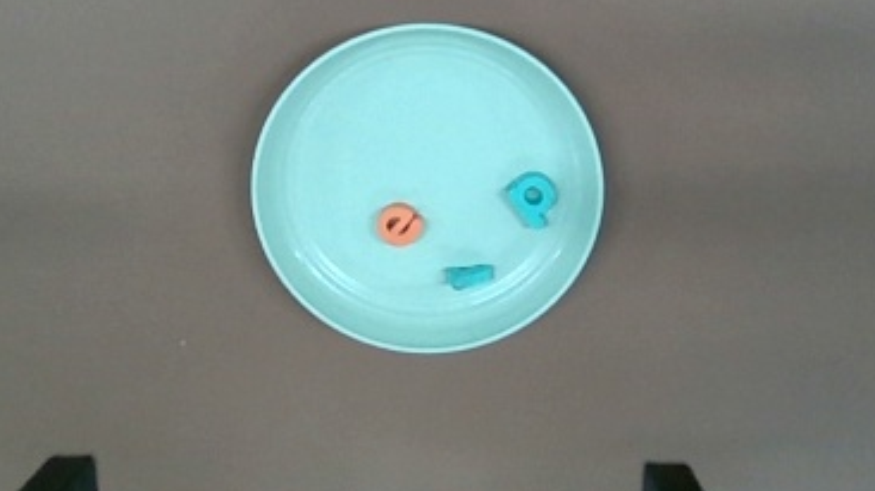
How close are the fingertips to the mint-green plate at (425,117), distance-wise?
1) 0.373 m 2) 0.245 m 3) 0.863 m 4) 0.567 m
1) 0.373 m

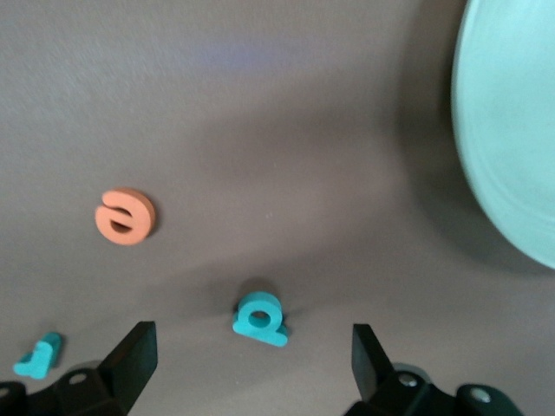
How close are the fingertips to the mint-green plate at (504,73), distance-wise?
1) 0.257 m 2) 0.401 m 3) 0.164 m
3) 0.164 m

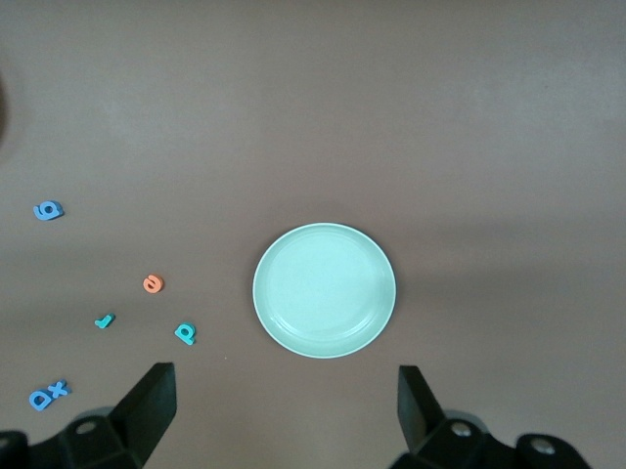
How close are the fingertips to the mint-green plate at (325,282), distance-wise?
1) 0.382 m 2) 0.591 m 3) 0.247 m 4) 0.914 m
1) 0.382 m

